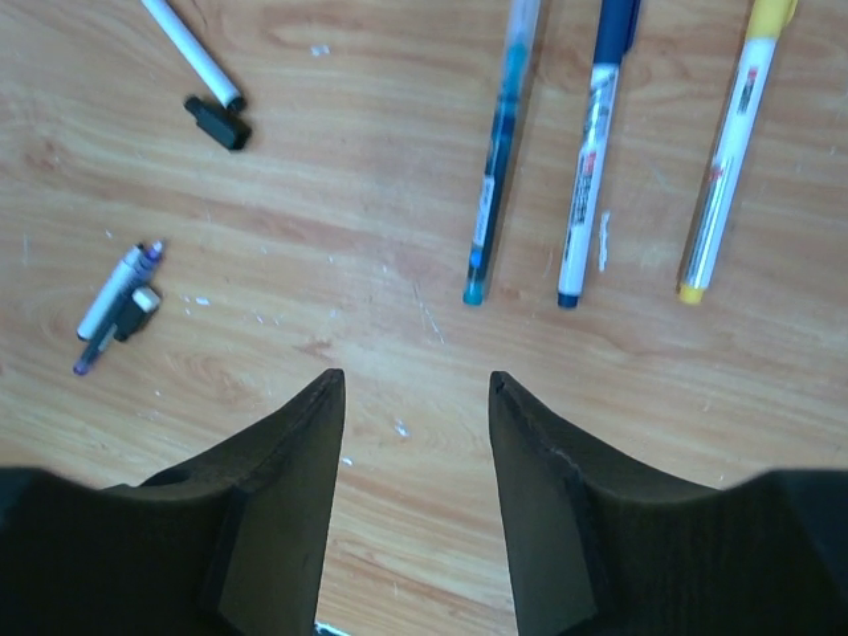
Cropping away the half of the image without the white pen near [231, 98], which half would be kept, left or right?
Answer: left
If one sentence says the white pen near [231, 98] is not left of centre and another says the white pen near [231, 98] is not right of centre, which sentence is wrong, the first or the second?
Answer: the first
